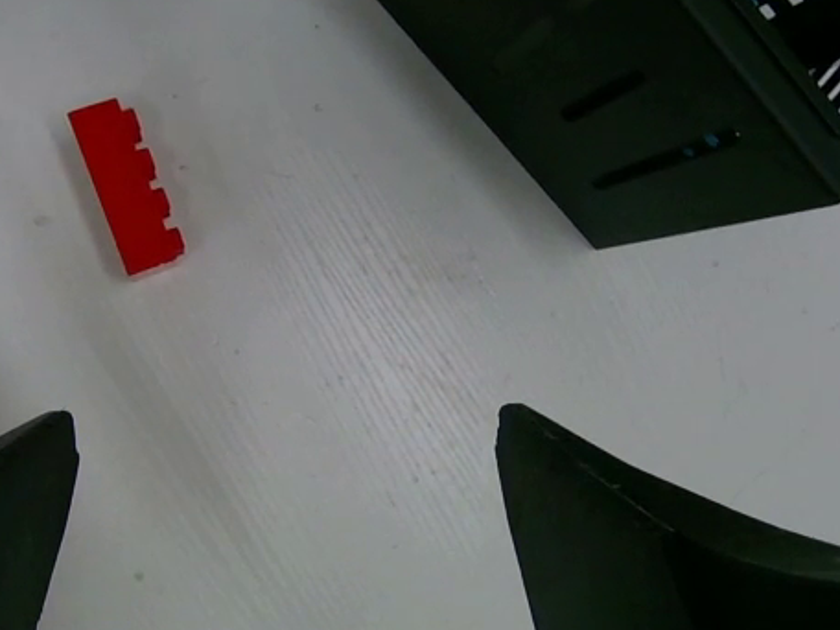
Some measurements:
> how far the red lego located at 120,168 from gripper fingers
Report lengths in centimeters.
From the end effector fingertips to the red lego located at 120,168 it is 15.5 centimetres.
> Does the end effector need a leftward or rightward shift to align with the black slotted two-compartment bin located at 678,94?
The lateral correction needed for the black slotted two-compartment bin located at 678,94 is to the right.
> Given the gripper's current pointing direction, how far ahead of the fingertips is the black slotted two-compartment bin located at 678,94? Report lengths in centimeters.
Counting only the direction the gripper points, the black slotted two-compartment bin located at 678,94 is ahead of the jaw tips by 11.9 centimetres.
